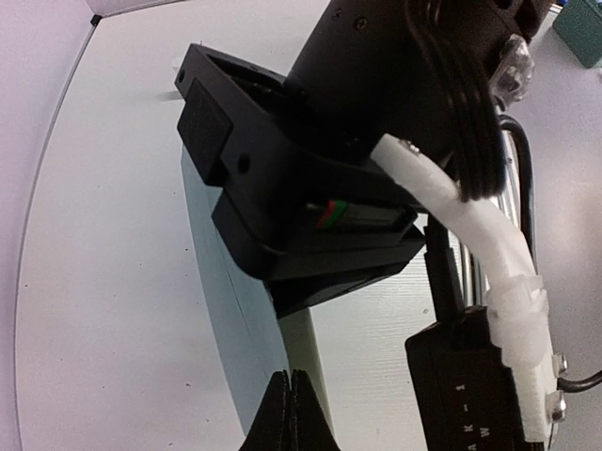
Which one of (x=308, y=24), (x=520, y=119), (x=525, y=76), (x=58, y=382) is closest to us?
(x=525, y=76)

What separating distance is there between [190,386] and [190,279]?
0.144 meters

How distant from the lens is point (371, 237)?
0.074 m

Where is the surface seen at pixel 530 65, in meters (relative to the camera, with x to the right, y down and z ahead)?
(0.060, -0.039, 0.059)

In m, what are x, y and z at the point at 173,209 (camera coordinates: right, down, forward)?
(-0.167, -0.014, 0.430)

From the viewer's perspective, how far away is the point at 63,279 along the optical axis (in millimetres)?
409

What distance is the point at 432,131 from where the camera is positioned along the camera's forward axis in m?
0.067

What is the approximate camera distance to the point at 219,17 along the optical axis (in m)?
0.534

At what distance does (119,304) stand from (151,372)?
10.5cm

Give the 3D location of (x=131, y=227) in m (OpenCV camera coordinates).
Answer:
(-0.234, 0.011, 0.426)

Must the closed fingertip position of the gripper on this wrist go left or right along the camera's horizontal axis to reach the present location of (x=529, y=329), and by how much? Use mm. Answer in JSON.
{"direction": "right", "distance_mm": 41}

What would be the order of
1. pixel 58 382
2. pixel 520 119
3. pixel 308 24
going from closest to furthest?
pixel 58 382 → pixel 520 119 → pixel 308 24

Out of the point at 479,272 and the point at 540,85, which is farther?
the point at 540,85

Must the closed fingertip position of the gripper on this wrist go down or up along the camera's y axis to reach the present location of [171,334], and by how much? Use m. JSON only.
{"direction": "down", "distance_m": 0.099}

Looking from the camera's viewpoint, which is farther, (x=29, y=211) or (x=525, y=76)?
(x=29, y=211)

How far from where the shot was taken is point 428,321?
0.373 meters

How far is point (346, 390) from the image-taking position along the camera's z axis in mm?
356

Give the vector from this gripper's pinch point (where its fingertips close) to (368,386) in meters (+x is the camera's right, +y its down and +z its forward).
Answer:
(0.096, 0.156, 0.263)

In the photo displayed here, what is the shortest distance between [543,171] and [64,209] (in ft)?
2.616

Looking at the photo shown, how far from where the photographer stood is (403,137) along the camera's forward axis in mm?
69

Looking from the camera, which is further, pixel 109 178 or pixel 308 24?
pixel 308 24

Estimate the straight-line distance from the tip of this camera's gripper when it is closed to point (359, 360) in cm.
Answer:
31.0

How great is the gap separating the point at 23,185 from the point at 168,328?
0.400 m

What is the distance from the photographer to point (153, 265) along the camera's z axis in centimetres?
41.0

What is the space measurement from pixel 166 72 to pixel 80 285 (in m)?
0.387

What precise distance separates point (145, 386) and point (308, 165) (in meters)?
0.443

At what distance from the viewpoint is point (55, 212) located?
17.34 inches
